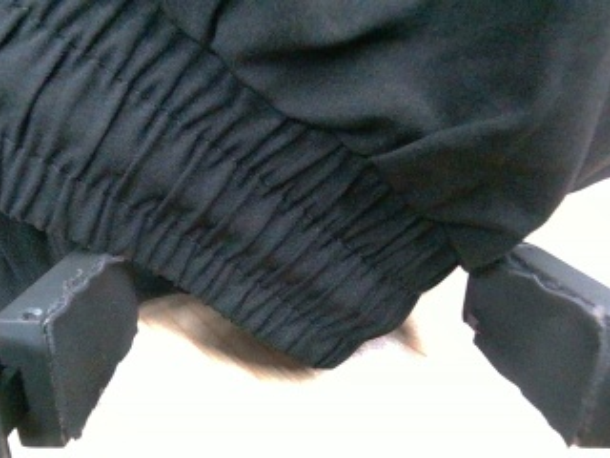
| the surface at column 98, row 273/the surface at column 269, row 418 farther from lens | The surface at column 269, row 418. |
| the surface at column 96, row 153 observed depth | 3in. |
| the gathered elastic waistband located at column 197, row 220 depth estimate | 3in. |
